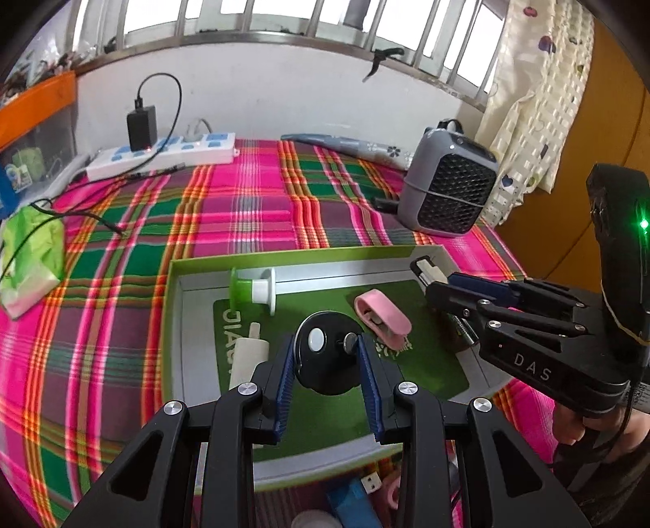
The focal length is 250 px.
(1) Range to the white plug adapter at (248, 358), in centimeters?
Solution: The depth is 12.2 cm.
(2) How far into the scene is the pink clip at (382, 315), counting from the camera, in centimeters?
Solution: That's 17.1 cm.
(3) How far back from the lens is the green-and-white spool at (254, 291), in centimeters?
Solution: 16.0 cm, roughly.
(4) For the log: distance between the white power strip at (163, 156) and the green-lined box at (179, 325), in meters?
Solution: approx 0.268 m
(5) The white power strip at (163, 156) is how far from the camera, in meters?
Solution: Its depth is about 0.270 m.
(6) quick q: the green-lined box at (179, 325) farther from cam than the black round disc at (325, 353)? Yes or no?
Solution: Yes
